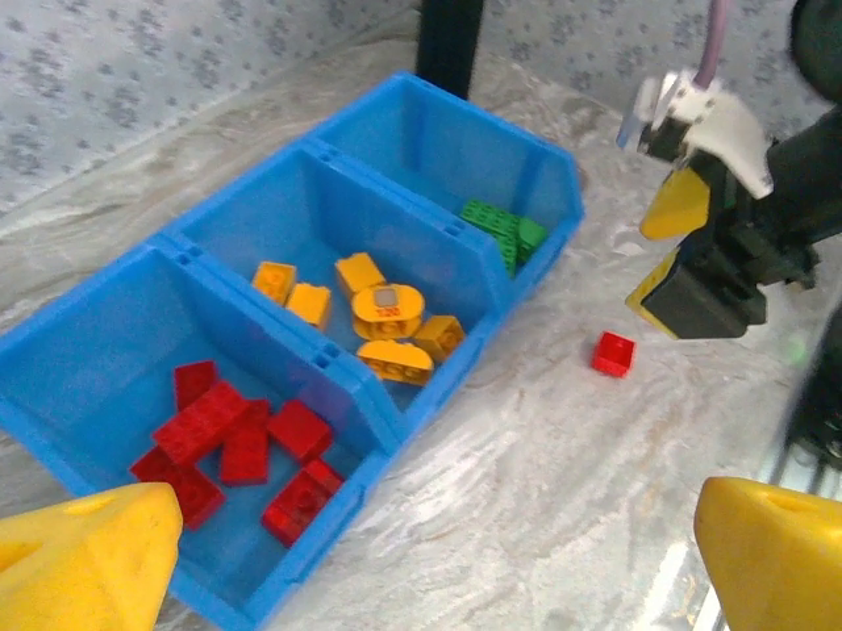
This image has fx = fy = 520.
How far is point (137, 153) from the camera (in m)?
0.59
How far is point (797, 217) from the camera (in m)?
0.26
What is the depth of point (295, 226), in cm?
50.7
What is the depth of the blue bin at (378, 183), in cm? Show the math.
Actual size ≈ 24.5 cm
Opposite edges: (199, 206), (424, 425)
Size in the image = √((424 - 199)² + (425 - 206)²) = 314 px
Depth = focal length × actual size / size in the image = 520 × 24.5 / 314 = 40.6 cm
